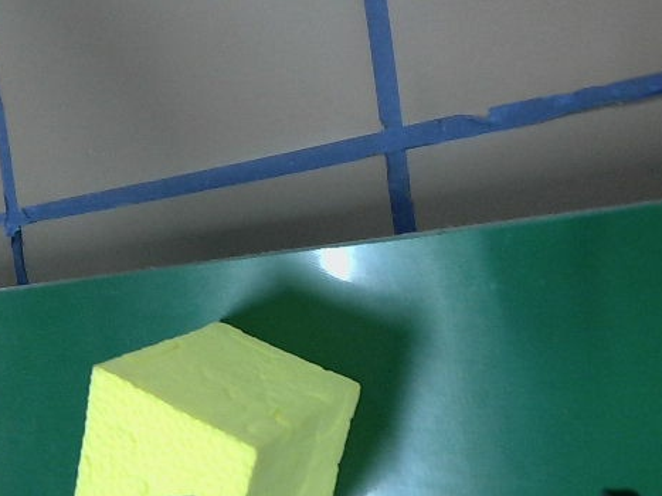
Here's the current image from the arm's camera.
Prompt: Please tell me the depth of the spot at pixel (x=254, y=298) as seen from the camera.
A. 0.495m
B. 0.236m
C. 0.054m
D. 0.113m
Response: B

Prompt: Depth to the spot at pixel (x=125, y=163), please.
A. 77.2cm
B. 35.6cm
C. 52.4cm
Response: B

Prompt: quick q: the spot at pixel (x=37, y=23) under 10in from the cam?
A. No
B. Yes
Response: A

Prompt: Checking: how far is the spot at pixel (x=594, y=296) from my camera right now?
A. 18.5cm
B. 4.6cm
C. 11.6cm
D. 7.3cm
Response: A

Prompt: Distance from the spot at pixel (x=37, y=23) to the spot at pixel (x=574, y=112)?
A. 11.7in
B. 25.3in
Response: A

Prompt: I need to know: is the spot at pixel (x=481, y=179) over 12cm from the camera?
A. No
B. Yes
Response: B

